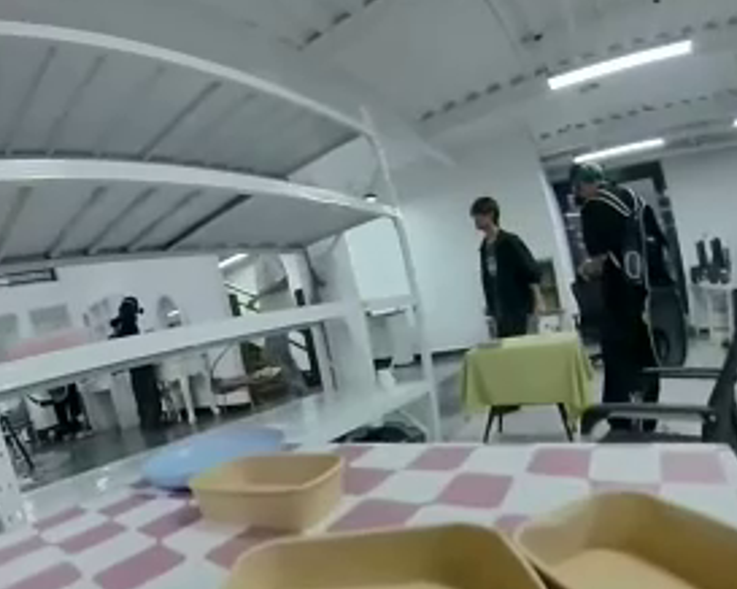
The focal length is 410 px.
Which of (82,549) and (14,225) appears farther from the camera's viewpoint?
(14,225)

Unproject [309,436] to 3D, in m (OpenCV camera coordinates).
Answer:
(-0.171, 0.446, 1.281)

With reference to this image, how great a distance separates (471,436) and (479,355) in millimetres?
775

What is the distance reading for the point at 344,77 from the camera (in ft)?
11.520

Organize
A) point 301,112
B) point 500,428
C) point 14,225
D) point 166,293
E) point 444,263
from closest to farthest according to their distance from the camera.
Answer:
1. point 14,225
2. point 301,112
3. point 500,428
4. point 166,293
5. point 444,263

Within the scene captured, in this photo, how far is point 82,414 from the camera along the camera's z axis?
3.769 meters

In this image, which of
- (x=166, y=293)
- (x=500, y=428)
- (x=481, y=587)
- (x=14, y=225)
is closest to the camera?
(x=481, y=587)

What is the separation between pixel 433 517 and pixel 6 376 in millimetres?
709

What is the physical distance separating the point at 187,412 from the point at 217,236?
115.36 inches

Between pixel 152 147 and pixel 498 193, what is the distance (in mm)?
4551

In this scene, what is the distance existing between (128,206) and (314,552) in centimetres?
117.4

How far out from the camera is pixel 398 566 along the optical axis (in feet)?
0.805

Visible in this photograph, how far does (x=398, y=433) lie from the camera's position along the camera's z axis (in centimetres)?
210.1

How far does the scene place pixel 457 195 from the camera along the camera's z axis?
5.537m

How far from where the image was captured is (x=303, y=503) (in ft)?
1.145

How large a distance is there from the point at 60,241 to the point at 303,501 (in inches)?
48.97

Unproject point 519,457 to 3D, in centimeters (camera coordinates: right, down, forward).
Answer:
(18.5, 17.3, 48.0)

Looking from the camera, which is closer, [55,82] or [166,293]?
[55,82]

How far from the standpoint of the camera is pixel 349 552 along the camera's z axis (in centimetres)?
24.3

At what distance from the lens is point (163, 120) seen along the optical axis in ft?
4.777

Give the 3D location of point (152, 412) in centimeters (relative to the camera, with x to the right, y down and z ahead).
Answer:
(-219.4, 115.2, 374.5)

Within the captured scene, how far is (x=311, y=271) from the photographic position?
2.468 m

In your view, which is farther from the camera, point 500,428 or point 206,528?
point 500,428
